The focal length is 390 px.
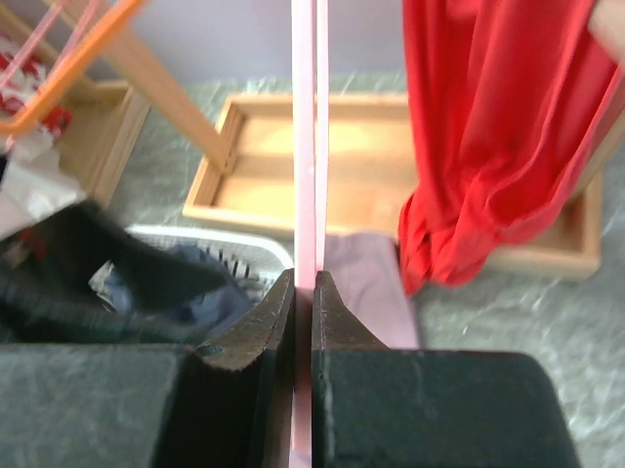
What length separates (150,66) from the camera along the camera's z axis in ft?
1.571

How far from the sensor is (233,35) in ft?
2.211

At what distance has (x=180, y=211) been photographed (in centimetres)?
68.6

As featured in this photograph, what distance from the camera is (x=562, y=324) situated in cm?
45.6

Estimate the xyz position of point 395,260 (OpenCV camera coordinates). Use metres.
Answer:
(0.096, 0.036, 0.485)

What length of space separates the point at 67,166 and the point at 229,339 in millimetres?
883

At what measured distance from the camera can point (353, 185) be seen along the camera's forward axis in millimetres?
600

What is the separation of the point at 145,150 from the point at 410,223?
0.579m

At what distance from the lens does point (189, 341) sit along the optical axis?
8.42 inches

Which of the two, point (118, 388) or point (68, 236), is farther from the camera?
point (68, 236)

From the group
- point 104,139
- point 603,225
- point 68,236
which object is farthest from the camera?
point 104,139

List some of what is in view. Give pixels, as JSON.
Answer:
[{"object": "pink hanger", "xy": [305, 136]}]

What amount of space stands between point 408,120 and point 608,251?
32.6 cm

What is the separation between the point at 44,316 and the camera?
0.622 ft

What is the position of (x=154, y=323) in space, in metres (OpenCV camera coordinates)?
(-0.092, 0.051, 0.214)

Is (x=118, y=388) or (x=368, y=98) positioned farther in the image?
(x=368, y=98)

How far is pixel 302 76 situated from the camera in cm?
11.8

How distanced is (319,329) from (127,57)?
1.583ft
